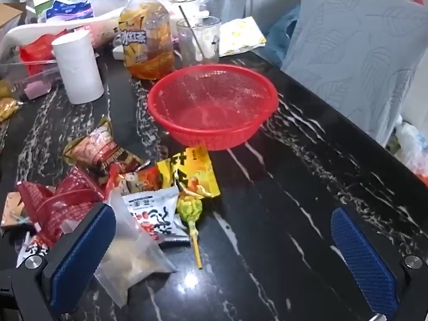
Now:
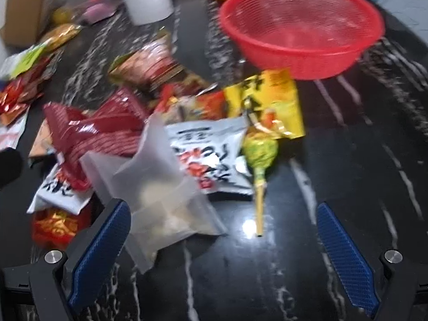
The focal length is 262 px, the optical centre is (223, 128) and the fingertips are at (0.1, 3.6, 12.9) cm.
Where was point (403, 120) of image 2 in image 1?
[301, 169]
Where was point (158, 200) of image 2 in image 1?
[124, 251]
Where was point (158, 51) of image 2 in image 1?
[104, 137]
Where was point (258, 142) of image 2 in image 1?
[188, 202]
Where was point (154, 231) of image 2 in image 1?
[123, 275]
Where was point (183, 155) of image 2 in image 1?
[136, 218]
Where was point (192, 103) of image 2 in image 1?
[135, 178]
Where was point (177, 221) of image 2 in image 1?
[140, 264]
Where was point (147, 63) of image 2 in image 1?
[96, 147]
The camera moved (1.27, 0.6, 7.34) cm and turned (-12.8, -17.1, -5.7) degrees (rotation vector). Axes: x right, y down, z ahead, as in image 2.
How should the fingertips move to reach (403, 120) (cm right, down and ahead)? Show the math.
In image 1: (301, 169)
Lens distortion: too large to triangulate
Depth ≈ 20.9 cm
Right of the camera ≈ 17.3 cm
Down from the camera ≈ -0.8 cm
From the fingertips = (right, down, depth) - fingertips = (17.3, -0.8, 20.9) - (0.1, 3.6, 12.9) = (17.2, -4.4, 8.0) cm
Between the fingers? no
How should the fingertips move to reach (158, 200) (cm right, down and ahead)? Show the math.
In image 1: (124, 251)
Lens distortion: too large to triangulate
Depth ≈ 15.6 cm
Right of the camera ≈ -4.1 cm
Down from the camera ≈ 4.4 cm
From the fingertips = (right, down, depth) - fingertips = (-4.1, 4.4, 15.6) - (0.1, 3.6, 12.9) = (-4.2, 0.8, 2.7) cm
Between the fingers? no
